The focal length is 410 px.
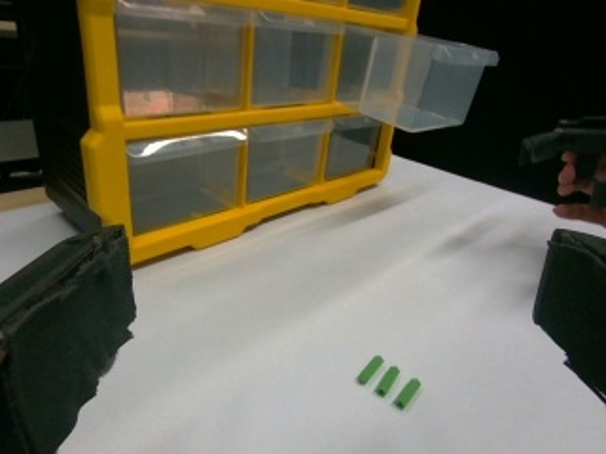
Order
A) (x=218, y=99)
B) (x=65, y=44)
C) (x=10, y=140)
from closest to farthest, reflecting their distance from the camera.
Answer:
(x=65, y=44), (x=218, y=99), (x=10, y=140)

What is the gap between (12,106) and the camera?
147.1cm

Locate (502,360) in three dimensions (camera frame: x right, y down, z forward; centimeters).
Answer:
(14.2, 9.5, 29.3)

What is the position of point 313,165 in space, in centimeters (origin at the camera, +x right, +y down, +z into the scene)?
(1.2, -7.1, 47.7)

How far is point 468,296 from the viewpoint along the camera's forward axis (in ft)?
1.186

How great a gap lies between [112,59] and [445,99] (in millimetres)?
308

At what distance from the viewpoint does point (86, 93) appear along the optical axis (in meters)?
0.273

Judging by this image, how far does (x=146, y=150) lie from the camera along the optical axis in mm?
303

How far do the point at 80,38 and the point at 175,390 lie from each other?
22.6cm

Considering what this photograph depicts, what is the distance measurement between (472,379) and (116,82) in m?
0.309

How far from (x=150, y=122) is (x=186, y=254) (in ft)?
0.399

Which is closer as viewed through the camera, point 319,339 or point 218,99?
point 319,339

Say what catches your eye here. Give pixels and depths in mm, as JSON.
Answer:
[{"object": "yellow organizer", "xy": [218, 123], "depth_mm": 347}]

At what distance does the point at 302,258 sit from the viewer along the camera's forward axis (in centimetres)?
38.5

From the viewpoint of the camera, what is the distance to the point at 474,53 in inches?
15.46

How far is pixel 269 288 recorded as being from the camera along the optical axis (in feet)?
1.100

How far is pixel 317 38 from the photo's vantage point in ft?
1.321

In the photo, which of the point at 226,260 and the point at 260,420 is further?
the point at 226,260
